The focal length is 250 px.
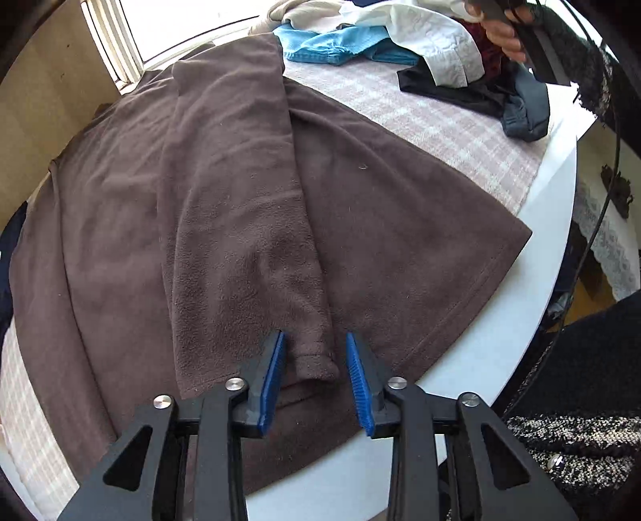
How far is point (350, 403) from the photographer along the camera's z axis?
11.2cm

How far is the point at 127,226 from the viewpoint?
15.5cm

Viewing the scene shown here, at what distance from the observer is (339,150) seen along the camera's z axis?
163 mm

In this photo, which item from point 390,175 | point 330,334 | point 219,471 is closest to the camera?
point 219,471

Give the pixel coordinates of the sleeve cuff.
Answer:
[315, 362]

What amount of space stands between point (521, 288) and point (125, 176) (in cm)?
35.0

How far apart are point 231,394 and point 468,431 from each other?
71mm

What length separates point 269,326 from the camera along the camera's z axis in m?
0.12

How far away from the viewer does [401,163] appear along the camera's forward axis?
0.16m

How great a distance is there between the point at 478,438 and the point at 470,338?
0.311ft

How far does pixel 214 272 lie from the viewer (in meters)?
0.12

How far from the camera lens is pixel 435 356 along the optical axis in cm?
12.0

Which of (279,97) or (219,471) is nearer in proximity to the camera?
(219,471)

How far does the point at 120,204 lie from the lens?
0.532 ft

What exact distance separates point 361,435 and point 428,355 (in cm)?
5.7

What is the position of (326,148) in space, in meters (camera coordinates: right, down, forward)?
(0.006, -0.088, 0.165)

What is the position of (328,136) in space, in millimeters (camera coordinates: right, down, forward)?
(8, -99, 167)

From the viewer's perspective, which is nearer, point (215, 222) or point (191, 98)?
point (215, 222)
